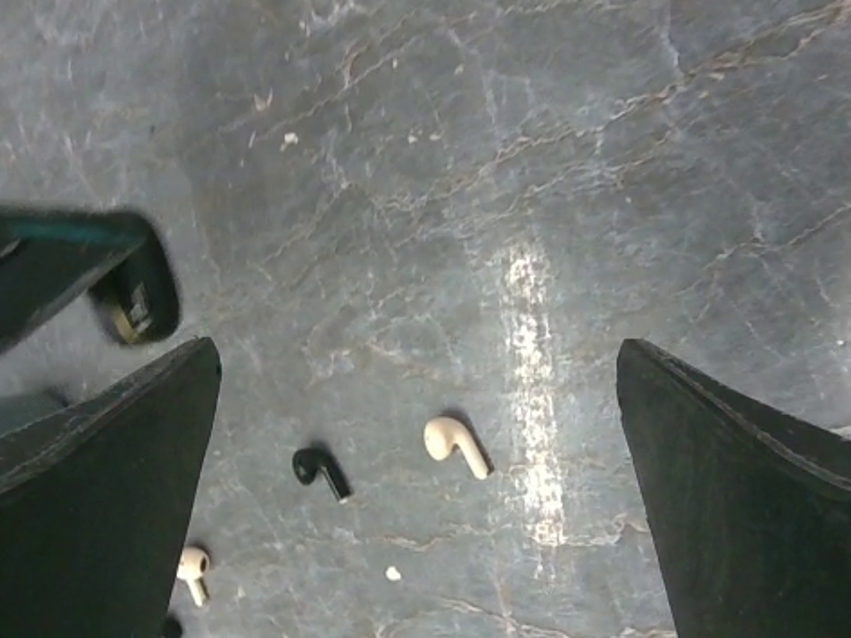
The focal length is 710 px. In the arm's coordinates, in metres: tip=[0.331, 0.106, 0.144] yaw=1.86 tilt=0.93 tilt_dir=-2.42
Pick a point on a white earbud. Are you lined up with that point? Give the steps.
White earbud: at (448, 435)
Where the gripper would land if it went straight down: (590, 298)
Offset right in the image ≈ -0.056 m
Offset up in the image ≈ -0.057 m
Image right, in the arm's axes = (cos(yaw), sin(yaw)) = (cos(1.86), sin(1.86)) = (-0.285, 0.958)
Image up, in the arm's axes = (-sin(yaw), cos(yaw)) = (-0.958, -0.285)
Move = offset right * image right + offset up * image up = -0.056 * (-0.285, 0.958) + (-0.057) * (-0.958, -0.285) = (0.071, -0.037) m
Goal = tip + move = (0.331, 0.106) + (0.071, -0.037) = (0.402, 0.069) m
Length of the move = sqrt(0.071^2 + (-0.037)^2) = 0.080 m
Lined up (within 0.02 m)? 0.080 >= 0.02, so no
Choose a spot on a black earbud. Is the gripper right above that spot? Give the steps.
Black earbud: at (314, 462)
Where the gripper would land if it went straight down: (590, 298)
Offset right in the image ≈ -0.125 m
Offset up in the image ≈ -0.081 m
Image right, in the arm's axes = (cos(yaw), sin(yaw)) = (cos(1.86), sin(1.86)) = (-0.285, 0.958)
Image up, in the arm's axes = (-sin(yaw), cos(yaw)) = (-0.958, -0.285)
Move = offset right * image right + offset up * image up = -0.125 * (-0.285, 0.958) + (-0.081) * (-0.958, -0.285) = (0.113, -0.097) m
Goal = tip + move = (0.331, 0.106) + (0.113, -0.097) = (0.444, 0.009) m
Length of the move = sqrt(0.113^2 + (-0.097)^2) = 0.149 m
Lined up (within 0.02 m)? 0.149 >= 0.02, so no
